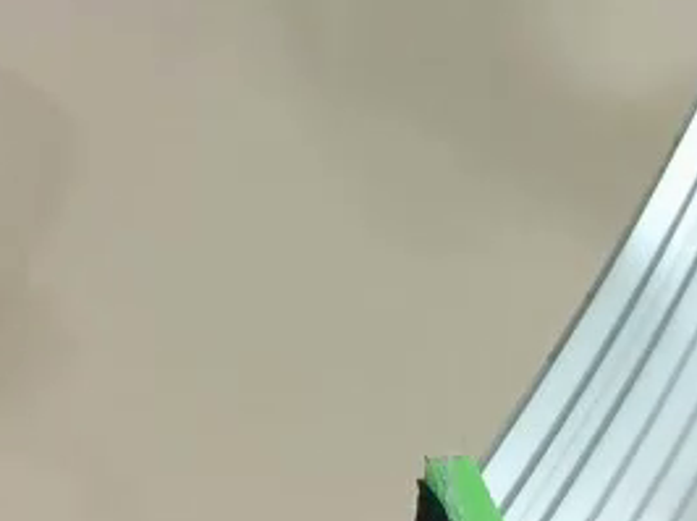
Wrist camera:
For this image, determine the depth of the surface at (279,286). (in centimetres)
46.7 centimetres from the camera.
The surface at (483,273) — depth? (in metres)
About 0.493 metres from the camera.
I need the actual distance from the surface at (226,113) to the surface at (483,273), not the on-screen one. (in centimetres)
It comes to 15.6 centimetres.
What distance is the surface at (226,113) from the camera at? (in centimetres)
Somewhere near 48.0 centimetres.
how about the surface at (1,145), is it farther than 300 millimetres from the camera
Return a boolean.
true
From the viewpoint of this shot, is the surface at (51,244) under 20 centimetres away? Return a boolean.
false
